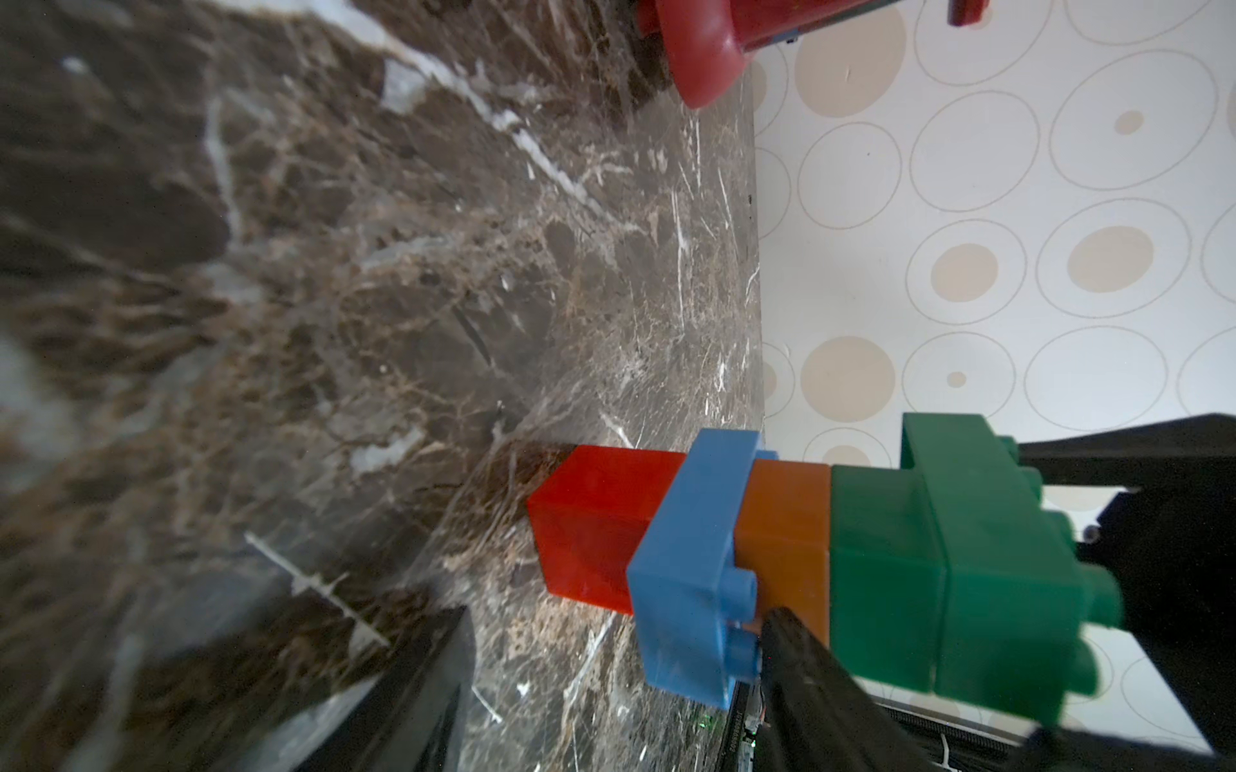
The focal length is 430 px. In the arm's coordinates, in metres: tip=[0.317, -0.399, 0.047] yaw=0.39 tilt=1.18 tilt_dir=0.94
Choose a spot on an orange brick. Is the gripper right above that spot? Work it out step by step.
Orange brick: pixel (788, 529)
Spot straight below the gripper: (612, 630)
Offset right in the picture ≈ 0.015 m
Offset up in the picture ≈ 0.021 m
Picture right, in the arm's axes = (cos(yaw), sin(yaw)) = (cos(0.39), sin(0.39)) = (0.925, 0.380)
Picture up, in the arm's axes = (-sin(yaw), cos(yaw)) = (-0.380, 0.925)
Move = offset right * picture right + offset up * picture up = 0.015 * (0.925, 0.380) + 0.021 * (-0.380, 0.925) = (0.006, 0.025) m
New position = tip + move = (0.317, -0.399) + (0.006, 0.025) = (0.323, -0.374) m
Length of the move = sqrt(0.006^2 + 0.025^2) = 0.026 m
Lined up (within 0.02 m)? 0.026 >= 0.02, so no
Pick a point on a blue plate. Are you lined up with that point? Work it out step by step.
Blue plate: pixel (689, 568)
Spot straight below the gripper: (612, 630)
Offset right in the picture ≈ 0.000 m
Offset up in the picture ≈ 0.015 m
Picture right, in the arm's axes = (cos(yaw), sin(yaw)) = (cos(0.39), sin(0.39)) = (0.925, 0.380)
Picture up, in the arm's axes = (-sin(yaw), cos(yaw)) = (-0.380, 0.925)
Move = offset right * picture right + offset up * picture up = 0.000 * (0.925, 0.380) + 0.015 * (-0.380, 0.925) = (-0.006, 0.014) m
New position = tip + move = (0.317, -0.399) + (-0.006, 0.014) = (0.311, -0.385) m
Length of the move = sqrt((-0.006)^2 + 0.014^2) = 0.015 m
Lined up (within 0.02 m)? 0.015 < 0.02, so yes
